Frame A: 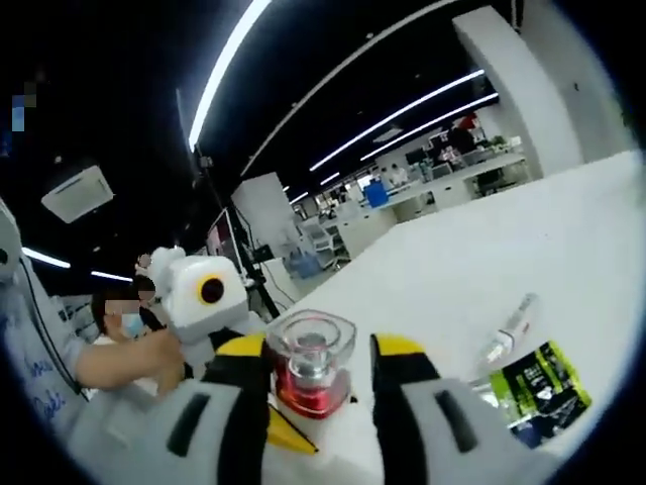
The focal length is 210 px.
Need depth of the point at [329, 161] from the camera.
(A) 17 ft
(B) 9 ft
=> A
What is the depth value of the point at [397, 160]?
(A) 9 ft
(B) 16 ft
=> B
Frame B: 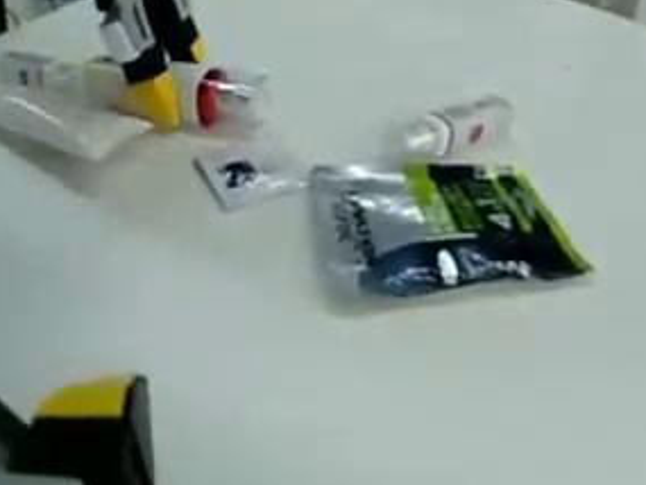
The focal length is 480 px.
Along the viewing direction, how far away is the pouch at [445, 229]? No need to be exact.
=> 1 ft
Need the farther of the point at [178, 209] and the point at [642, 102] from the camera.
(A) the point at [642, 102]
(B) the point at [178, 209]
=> A
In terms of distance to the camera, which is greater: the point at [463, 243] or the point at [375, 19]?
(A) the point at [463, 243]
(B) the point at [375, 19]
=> B
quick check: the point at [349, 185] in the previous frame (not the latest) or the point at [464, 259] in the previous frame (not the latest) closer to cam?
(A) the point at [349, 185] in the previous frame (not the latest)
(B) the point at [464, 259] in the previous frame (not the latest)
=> B
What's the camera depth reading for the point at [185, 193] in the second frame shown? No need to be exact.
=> 1 ft
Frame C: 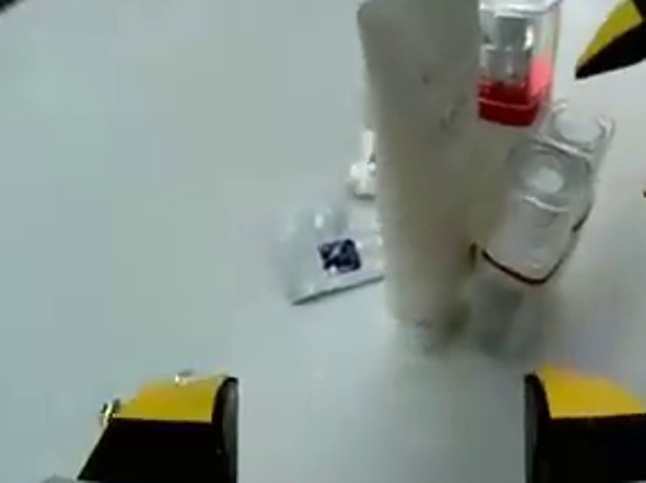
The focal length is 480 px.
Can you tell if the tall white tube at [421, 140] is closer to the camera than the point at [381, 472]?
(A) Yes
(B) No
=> A
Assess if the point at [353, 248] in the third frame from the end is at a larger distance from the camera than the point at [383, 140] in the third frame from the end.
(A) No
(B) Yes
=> A
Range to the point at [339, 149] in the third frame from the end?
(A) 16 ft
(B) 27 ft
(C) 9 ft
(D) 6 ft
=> A
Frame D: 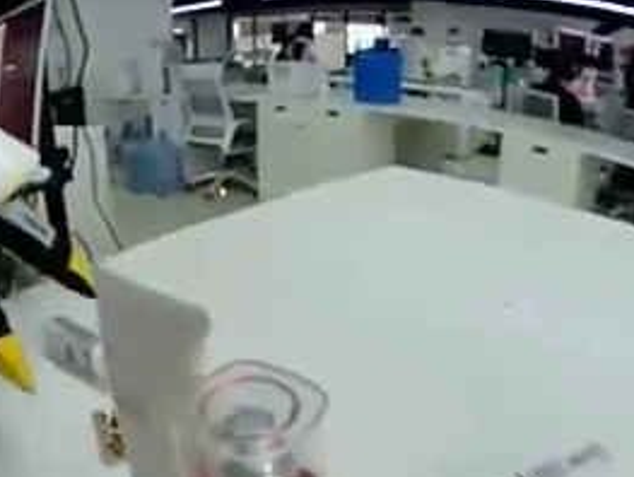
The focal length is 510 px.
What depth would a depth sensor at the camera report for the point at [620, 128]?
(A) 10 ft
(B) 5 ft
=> A
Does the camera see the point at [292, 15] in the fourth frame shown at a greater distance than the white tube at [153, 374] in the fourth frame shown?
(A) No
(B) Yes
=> B
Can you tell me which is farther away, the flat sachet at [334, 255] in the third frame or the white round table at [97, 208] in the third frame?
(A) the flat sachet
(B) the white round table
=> B
